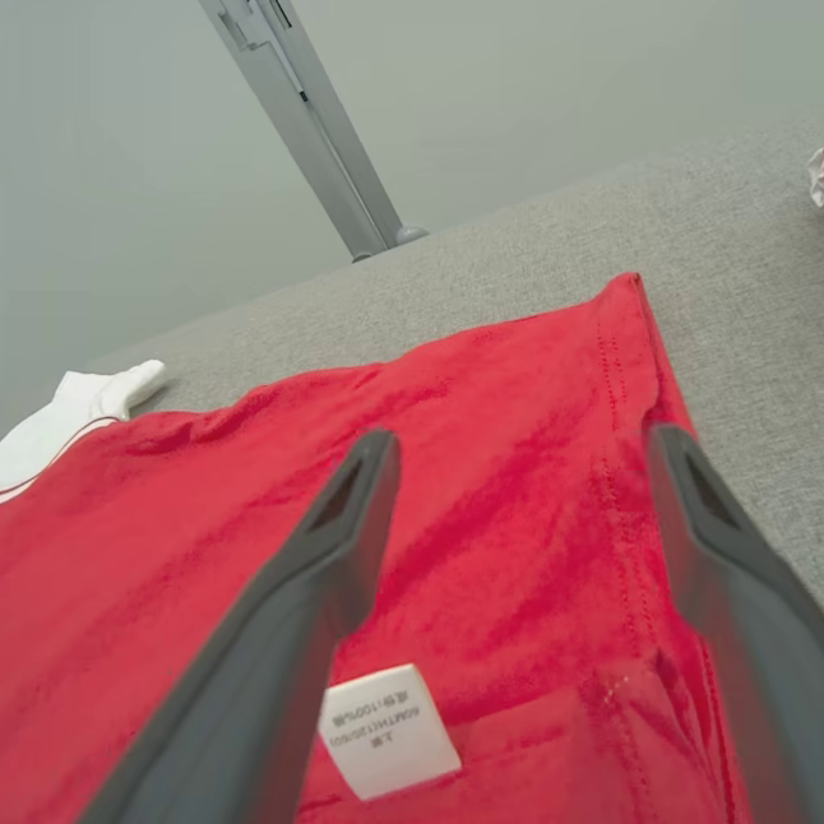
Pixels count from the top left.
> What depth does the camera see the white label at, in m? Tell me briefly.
About 0.143 m.
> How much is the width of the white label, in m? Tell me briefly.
0.026 m, roughly.
